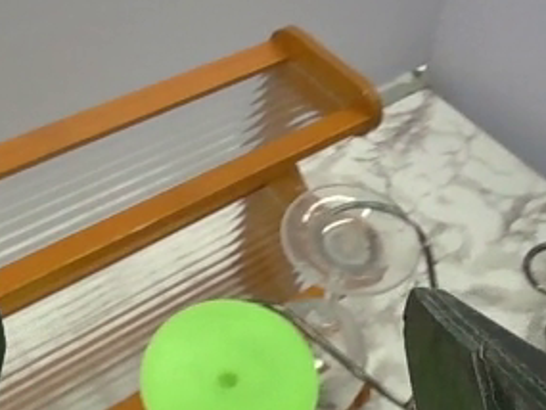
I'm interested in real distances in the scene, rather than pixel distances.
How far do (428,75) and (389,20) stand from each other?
16.0 cm

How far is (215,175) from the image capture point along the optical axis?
0.464 m

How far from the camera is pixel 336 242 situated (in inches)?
14.96

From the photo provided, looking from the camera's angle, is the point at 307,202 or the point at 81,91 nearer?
the point at 307,202

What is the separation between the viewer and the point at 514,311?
79.9 centimetres

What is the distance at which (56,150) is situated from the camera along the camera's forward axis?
0.457m

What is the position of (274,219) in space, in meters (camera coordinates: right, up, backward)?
(0.001, -0.013, -0.663)

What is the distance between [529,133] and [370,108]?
557mm

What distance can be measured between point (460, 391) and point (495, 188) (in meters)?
0.844

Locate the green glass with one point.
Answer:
[228,386]

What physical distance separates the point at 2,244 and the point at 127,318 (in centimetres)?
27.8

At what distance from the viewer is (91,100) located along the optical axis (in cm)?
71.4

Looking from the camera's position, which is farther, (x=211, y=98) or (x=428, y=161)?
(x=428, y=161)

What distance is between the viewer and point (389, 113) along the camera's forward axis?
3.270ft

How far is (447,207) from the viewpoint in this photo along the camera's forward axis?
891 millimetres

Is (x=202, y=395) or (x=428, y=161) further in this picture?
(x=428, y=161)

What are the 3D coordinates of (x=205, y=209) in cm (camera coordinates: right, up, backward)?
(-4.2, -0.3, -46.7)

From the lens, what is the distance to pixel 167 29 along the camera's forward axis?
0.722 meters
